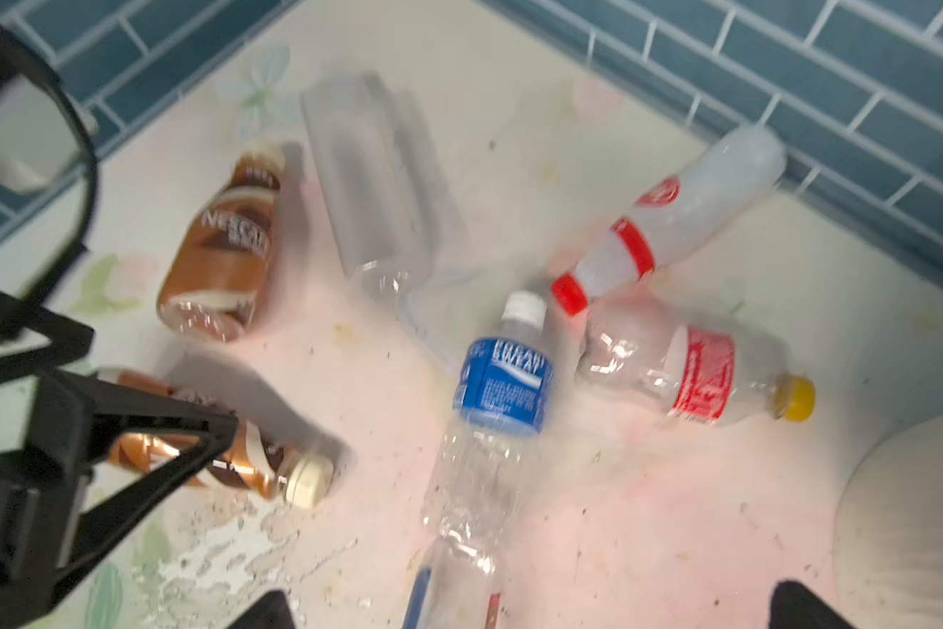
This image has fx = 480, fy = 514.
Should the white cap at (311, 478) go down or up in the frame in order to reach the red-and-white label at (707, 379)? Up.
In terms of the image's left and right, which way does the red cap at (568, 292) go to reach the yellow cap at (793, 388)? Right.
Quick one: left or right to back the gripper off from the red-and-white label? Left.
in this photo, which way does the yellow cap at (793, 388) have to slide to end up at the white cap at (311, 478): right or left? Left.
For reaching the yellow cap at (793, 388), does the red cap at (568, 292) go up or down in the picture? Down.
